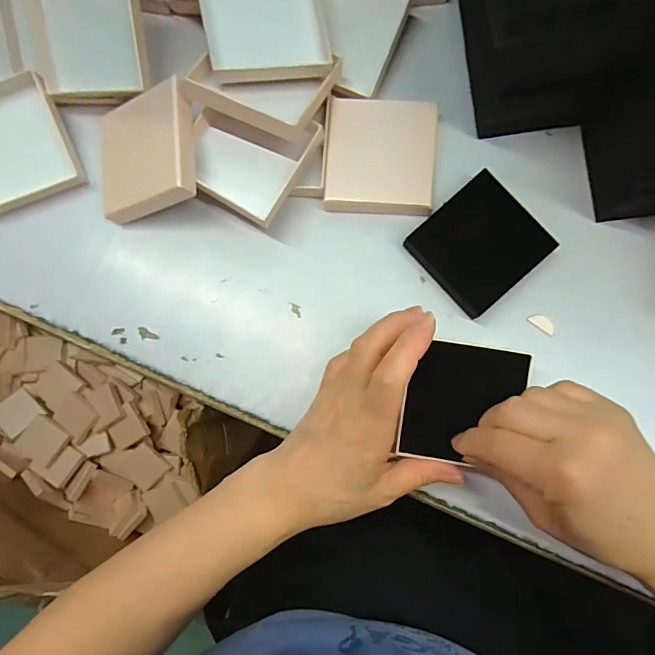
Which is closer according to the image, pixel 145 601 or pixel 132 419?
pixel 145 601

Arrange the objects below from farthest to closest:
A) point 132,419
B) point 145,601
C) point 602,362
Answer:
point 132,419, point 602,362, point 145,601

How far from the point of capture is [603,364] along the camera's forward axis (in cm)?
28.6

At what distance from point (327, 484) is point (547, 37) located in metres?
0.303

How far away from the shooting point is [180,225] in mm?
342

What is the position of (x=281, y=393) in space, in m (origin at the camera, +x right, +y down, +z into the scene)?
(-0.031, 0.048, 0.302)

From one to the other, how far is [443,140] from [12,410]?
993 mm

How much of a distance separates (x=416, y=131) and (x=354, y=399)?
0.196m

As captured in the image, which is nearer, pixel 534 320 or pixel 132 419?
pixel 534 320

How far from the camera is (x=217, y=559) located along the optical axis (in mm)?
234

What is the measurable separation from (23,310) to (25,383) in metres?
0.805

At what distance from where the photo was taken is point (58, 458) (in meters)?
0.918

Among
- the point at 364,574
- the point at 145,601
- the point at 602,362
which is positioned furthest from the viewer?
the point at 364,574

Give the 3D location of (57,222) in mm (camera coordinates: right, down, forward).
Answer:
(-200, -75, 354)

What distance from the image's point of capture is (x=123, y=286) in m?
0.338

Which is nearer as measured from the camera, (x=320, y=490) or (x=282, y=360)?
(x=320, y=490)

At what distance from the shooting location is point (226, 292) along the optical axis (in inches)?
12.71

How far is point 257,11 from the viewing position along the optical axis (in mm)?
322

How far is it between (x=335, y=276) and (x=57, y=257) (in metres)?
0.209

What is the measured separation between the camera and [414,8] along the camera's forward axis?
337 mm

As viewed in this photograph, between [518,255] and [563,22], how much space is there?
13.6 cm

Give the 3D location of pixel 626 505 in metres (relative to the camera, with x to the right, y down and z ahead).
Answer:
(0.136, 0.082, 0.182)

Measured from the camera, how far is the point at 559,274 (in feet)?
0.969
